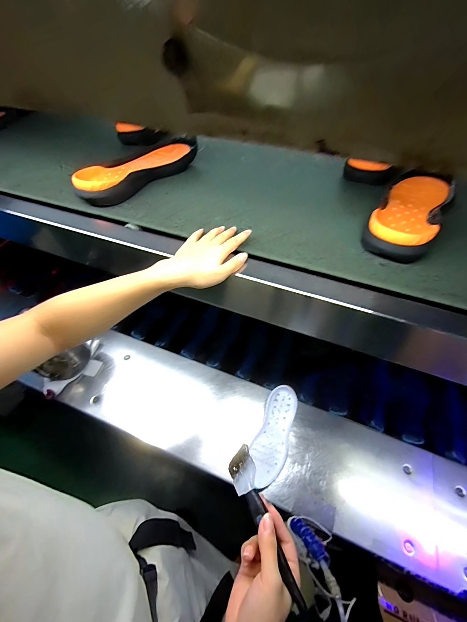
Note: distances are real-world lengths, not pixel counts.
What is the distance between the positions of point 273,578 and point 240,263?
14.46 inches

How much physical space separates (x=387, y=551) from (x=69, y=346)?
2.280 feet

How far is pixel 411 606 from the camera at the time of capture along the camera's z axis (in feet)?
1.781

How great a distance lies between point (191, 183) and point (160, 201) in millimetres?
95

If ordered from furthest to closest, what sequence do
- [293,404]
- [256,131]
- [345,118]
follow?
[293,404] > [256,131] > [345,118]

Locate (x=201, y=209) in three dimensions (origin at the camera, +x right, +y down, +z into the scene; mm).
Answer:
(-62, -194, 493)

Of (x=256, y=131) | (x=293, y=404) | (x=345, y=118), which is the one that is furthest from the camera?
(x=293, y=404)

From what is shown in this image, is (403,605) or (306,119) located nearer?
(306,119)

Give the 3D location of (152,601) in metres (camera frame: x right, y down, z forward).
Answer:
(-0.096, 0.346, 0.306)

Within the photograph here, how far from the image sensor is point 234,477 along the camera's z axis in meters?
0.337

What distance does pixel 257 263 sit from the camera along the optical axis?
40.2cm

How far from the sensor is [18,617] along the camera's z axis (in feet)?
0.461

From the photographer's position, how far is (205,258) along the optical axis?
370 mm

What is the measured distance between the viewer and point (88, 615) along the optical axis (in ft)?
0.568

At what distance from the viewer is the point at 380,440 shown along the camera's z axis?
2.022 feet

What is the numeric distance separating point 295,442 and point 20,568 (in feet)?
1.879

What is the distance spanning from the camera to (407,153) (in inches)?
4.71

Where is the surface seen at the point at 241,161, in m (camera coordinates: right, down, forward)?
(0.020, -0.367, 0.629)

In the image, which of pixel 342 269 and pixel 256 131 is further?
pixel 342 269

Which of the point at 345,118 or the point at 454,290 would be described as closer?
the point at 345,118

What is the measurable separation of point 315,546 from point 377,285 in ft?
1.423

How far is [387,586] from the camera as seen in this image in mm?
566

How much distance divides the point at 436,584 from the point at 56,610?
666mm
